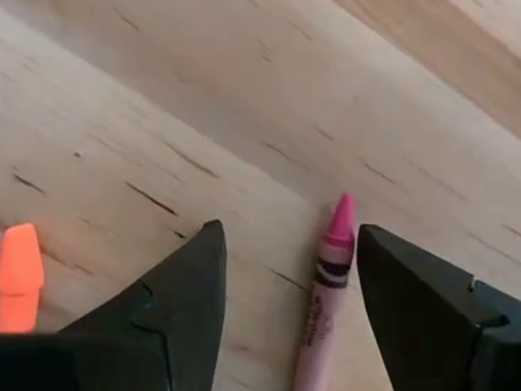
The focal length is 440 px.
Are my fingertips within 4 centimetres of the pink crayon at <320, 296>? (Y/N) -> Y.
